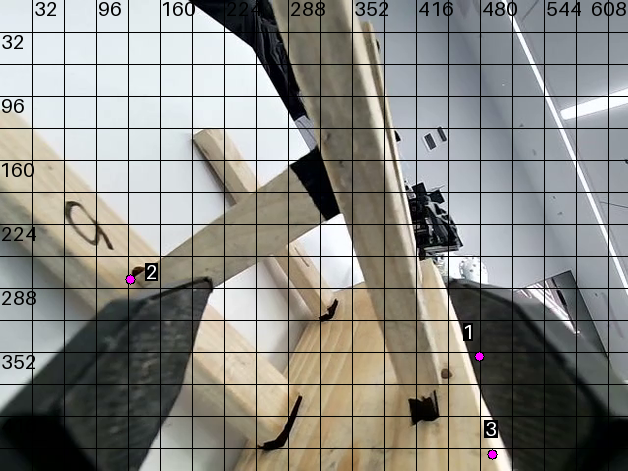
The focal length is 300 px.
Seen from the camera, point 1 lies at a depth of 81 mm.
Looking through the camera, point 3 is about 104 mm away.
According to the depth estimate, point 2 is 139 mm from the camera.
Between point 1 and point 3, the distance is 51 mm.
